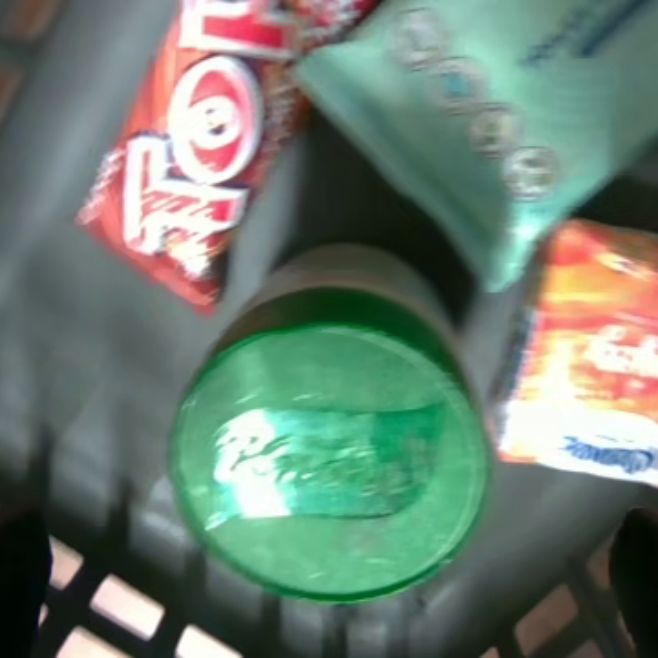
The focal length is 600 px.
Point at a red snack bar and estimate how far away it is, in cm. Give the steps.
Location: (218, 110)
Edge pixels: (146, 78), (278, 149)
Span in the image = √((278 − 146)² + (149 − 78)²) = 150 px
Physical span ≈ 4.0 cm
Distance from the camera = focal length × physical span / span in the image = 600 × 4.0 / 150 = 16.0 cm
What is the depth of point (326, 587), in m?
0.128
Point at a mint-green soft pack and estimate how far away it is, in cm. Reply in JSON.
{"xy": [498, 99], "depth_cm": 15.4}
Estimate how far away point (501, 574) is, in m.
0.218
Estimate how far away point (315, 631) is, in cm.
23.5
